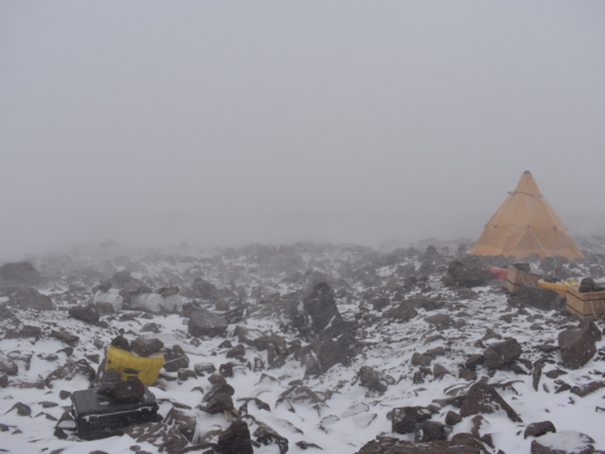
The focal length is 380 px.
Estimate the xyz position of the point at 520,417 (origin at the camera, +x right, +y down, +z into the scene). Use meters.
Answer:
(2.10, 1.83, 3.72)

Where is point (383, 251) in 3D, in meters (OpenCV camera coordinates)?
(4.55, 1.37, 21.56)

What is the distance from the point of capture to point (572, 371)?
424 cm

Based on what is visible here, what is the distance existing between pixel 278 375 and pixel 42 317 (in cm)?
427

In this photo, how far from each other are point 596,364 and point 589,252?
12184 millimetres

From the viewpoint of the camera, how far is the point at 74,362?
517cm

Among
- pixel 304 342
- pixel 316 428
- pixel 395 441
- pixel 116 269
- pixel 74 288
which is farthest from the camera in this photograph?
pixel 116 269

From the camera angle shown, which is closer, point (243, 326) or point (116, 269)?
point (243, 326)

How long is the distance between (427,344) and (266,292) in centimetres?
707

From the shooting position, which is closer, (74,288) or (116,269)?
(74,288)

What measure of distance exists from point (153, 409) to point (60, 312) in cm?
472

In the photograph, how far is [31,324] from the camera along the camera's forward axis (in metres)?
6.01

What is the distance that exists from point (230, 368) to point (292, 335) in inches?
79.9

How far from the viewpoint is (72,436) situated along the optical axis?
3620mm

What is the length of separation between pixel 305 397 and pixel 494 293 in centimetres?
449

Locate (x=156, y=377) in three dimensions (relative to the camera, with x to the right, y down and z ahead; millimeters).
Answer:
(-1945, 2014, 5095)

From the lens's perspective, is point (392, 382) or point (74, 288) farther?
point (74, 288)

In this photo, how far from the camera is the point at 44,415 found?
3961mm

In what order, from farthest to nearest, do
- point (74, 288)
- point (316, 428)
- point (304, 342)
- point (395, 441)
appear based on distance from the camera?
1. point (74, 288)
2. point (304, 342)
3. point (316, 428)
4. point (395, 441)

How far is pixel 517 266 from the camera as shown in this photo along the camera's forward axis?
746 centimetres

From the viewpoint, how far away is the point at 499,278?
8.59 meters

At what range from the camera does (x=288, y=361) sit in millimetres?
6752

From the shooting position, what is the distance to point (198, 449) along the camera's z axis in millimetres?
3249
